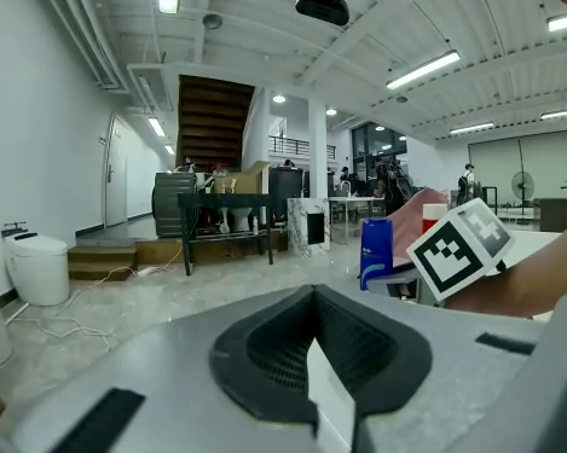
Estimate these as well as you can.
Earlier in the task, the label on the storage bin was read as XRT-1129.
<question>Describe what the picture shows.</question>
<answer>A wide-angle view from a gripper shows a large white-walled indoor space with a wooden staircase, a dark table, a toilet, people in the background, and a blue container beside a cube with a black-and-white marker.</answer>
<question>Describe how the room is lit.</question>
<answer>The room is lit by bright ceiling lights.</answer>
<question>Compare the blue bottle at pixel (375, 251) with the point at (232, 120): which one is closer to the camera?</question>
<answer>The blue bottle at pixel (375, 251)</answer>
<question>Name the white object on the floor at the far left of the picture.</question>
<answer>It is a white toilet.</answer>
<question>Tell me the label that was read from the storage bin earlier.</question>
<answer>The storage bin's label was XRT-1129.</answer>
